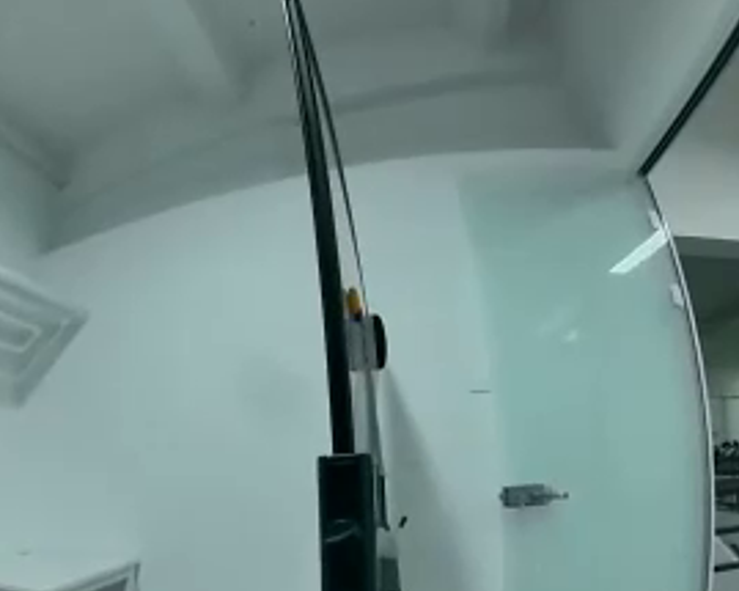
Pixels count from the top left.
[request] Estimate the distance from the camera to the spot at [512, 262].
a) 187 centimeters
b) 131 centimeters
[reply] a)
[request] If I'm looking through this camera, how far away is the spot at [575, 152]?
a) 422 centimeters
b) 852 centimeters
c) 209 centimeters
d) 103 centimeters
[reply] c)
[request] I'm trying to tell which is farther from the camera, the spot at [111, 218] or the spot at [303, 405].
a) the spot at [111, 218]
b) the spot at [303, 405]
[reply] a)
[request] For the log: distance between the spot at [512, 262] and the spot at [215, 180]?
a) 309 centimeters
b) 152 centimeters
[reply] b)
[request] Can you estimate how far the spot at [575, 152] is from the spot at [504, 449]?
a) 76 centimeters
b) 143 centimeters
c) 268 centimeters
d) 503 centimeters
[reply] b)
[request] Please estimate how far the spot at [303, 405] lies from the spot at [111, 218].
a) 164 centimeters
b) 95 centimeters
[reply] a)
